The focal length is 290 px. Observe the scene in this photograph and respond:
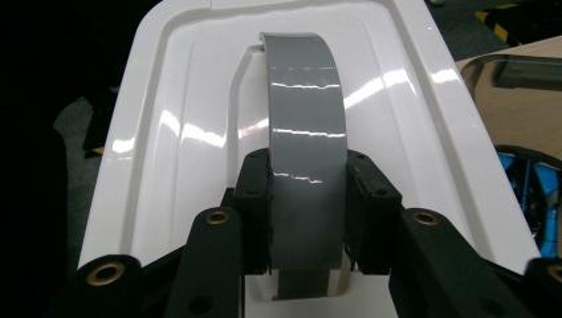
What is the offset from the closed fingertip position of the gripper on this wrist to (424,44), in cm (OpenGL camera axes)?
(6.0, 6.3, -2.5)

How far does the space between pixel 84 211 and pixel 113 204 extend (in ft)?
4.110

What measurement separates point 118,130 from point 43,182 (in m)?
1.051

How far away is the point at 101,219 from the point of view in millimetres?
101

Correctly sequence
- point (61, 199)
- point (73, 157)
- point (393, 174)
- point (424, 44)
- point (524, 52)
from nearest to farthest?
point (393, 174) < point (424, 44) < point (524, 52) < point (61, 199) < point (73, 157)

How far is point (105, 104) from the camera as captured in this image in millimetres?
1280

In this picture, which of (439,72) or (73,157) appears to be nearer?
(439,72)

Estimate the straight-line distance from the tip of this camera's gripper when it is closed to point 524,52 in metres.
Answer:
0.509

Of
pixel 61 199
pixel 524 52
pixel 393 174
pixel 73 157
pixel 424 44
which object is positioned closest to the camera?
pixel 393 174

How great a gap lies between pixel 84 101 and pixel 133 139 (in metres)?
1.744

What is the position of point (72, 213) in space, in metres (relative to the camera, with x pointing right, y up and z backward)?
(-0.821, -0.215, -1.122)

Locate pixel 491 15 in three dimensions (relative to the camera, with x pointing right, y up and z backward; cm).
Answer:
(100.3, 68.8, -136.1)

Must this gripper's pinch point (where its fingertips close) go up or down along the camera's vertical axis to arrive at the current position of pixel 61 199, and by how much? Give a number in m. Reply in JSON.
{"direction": "down", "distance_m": 0.127}

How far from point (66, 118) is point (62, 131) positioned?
0.094 m

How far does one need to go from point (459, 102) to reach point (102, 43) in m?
1.502

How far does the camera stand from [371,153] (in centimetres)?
11.7

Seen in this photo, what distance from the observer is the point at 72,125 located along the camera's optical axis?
1432 millimetres

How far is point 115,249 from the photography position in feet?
0.319

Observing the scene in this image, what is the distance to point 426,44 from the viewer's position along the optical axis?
0.455 ft

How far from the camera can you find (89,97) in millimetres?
1244

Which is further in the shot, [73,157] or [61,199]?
[73,157]

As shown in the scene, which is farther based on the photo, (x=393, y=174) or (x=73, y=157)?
(x=73, y=157)

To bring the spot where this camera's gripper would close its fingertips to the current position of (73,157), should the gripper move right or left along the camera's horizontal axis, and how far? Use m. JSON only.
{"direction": "left", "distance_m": 0.955}

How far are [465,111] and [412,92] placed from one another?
2.4 cm

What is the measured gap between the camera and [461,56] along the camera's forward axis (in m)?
1.292

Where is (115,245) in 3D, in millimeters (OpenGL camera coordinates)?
(-56, -30, -98)

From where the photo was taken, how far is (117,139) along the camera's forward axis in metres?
0.120
